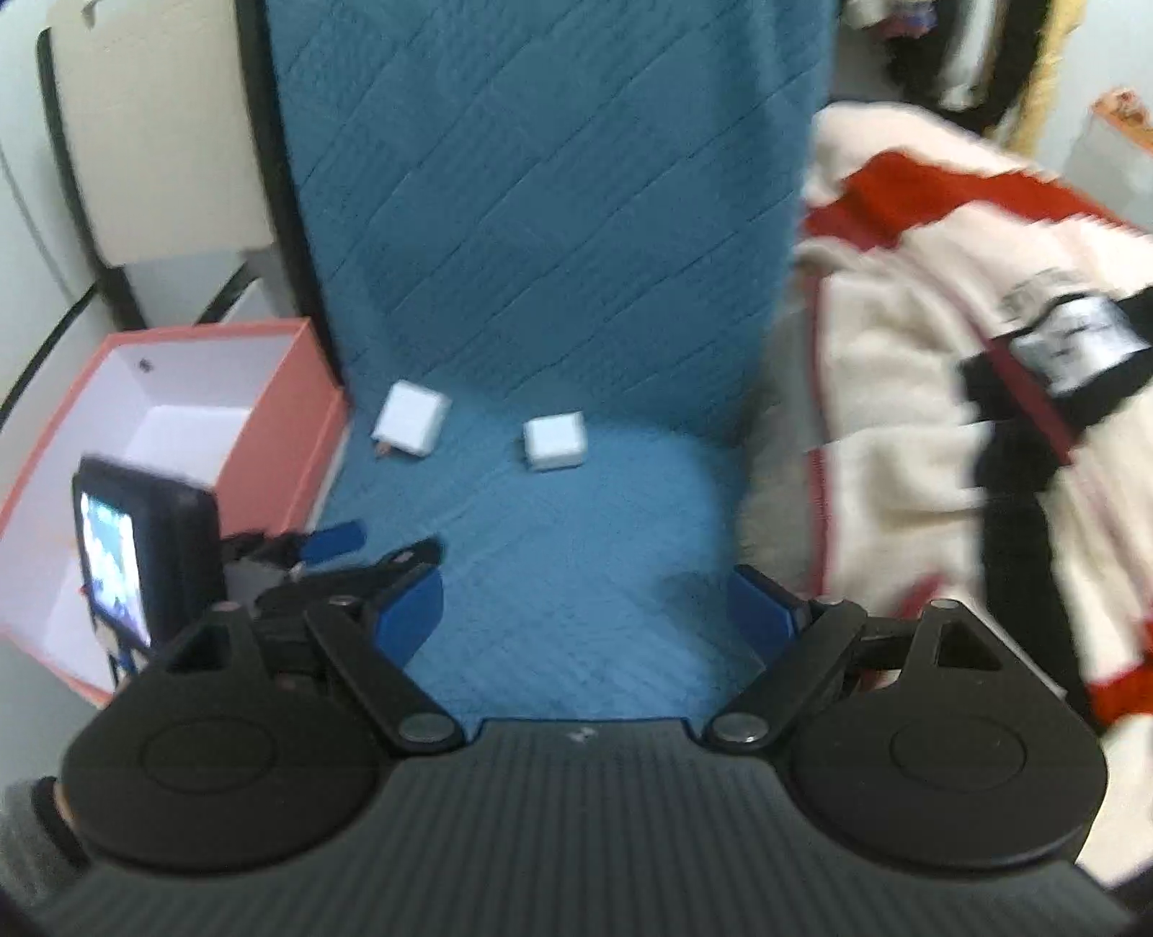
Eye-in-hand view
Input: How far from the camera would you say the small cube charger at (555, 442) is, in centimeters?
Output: Around 43.6 centimeters.
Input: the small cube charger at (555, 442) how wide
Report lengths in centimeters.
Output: Best guess: 5.2 centimeters.
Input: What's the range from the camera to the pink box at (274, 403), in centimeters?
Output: I'd estimate 35.9 centimeters.
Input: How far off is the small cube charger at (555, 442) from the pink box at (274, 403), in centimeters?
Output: My estimate is 22.6 centimeters.
